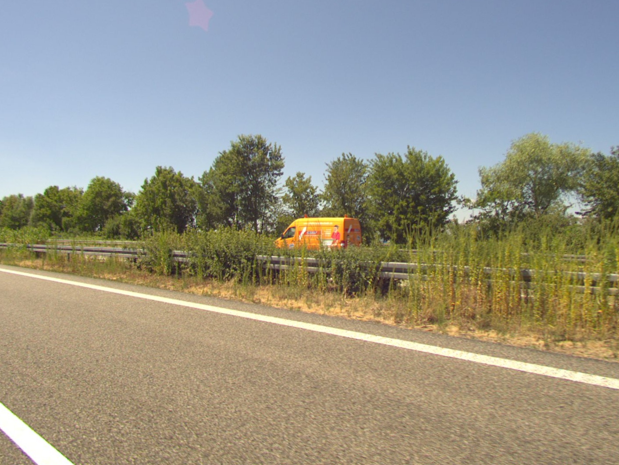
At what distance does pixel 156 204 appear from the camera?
54.0 metres

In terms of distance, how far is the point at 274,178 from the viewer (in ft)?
140

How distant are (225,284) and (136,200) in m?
55.7

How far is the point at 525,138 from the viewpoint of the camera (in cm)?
3457

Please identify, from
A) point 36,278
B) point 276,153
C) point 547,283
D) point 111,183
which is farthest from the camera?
point 111,183

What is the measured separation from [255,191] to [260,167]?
243 cm

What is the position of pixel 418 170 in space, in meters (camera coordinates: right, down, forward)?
(7.94, -4.38, 31.99)

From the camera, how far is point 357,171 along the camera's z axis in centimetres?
3922

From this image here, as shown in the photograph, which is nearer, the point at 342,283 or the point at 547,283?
the point at 547,283

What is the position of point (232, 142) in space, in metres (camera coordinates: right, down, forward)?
(-7.42, -8.37, 41.46)

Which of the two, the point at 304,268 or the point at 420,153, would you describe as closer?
the point at 304,268

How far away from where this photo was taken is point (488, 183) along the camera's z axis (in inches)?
1277

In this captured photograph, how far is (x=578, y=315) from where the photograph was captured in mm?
5839

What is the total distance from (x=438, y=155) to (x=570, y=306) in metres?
28.4

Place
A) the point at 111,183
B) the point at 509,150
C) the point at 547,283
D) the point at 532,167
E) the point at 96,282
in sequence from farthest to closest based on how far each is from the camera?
the point at 111,183
the point at 509,150
the point at 532,167
the point at 96,282
the point at 547,283

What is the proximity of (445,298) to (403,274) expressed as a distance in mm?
867

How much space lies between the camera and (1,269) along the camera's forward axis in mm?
16670

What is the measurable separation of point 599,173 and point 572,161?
6283 millimetres

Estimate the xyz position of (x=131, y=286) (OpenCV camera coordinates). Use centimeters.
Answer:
(-472, 139, 1148)

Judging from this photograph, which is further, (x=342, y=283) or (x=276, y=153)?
(x=276, y=153)

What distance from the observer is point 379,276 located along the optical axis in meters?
8.67

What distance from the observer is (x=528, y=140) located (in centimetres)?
3385

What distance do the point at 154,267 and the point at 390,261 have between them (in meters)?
8.21
